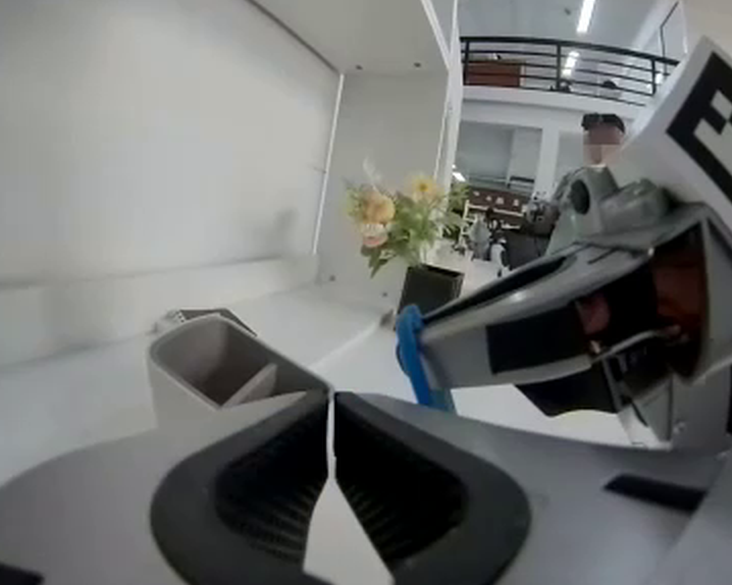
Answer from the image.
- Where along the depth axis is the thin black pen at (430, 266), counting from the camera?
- I can't find the thin black pen in this picture.
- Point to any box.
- (213, 357)
